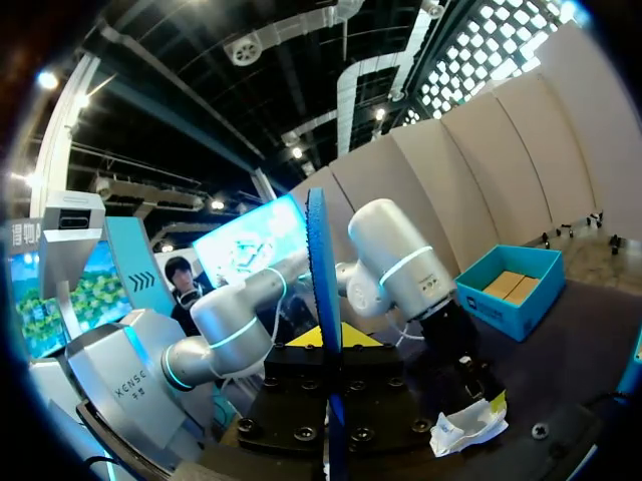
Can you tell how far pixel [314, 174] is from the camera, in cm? Pixel [314, 174] sits about 197.2 centimetres away.
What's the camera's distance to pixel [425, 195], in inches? Estimated at 70.6 inches.
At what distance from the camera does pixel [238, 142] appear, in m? About 4.642 metres.
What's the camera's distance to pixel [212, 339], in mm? Close to 326 millimetres.
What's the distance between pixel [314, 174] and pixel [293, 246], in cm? Just about 72.0 centimetres.
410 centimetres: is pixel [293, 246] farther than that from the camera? no
